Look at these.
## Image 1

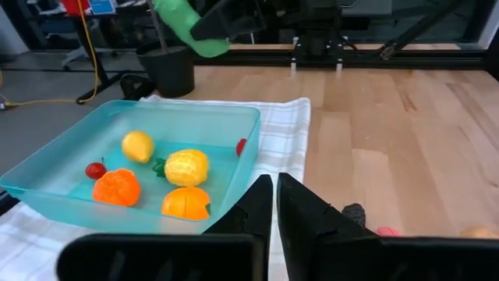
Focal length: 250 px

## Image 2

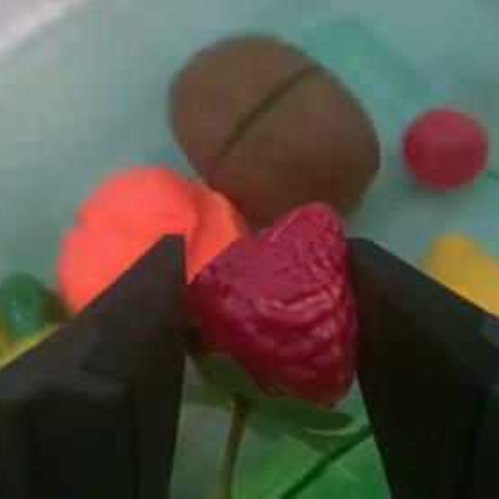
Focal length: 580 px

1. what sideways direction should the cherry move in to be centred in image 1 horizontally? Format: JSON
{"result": "right"}
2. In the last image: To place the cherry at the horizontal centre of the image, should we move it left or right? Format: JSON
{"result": "left"}
